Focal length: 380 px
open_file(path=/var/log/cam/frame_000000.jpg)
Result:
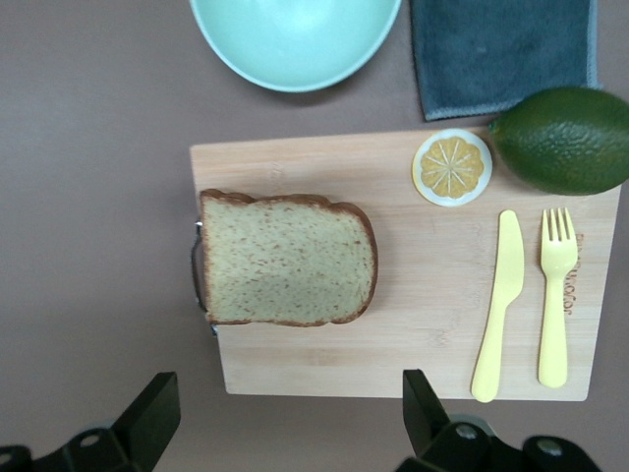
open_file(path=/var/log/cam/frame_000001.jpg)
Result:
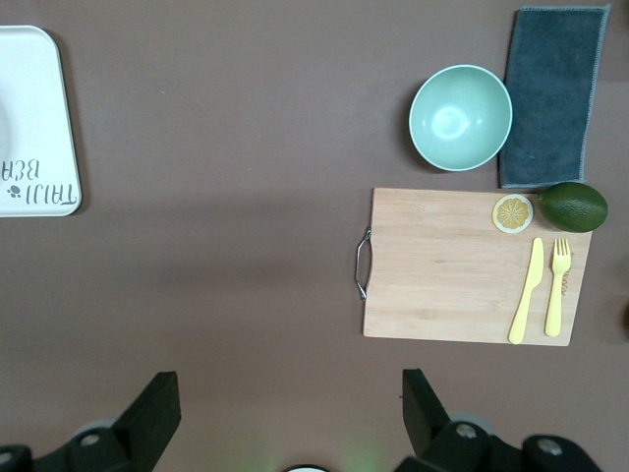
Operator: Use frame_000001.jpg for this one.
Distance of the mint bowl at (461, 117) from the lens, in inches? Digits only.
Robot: 20.9
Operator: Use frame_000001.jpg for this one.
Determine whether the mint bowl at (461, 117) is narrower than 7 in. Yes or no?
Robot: Yes.
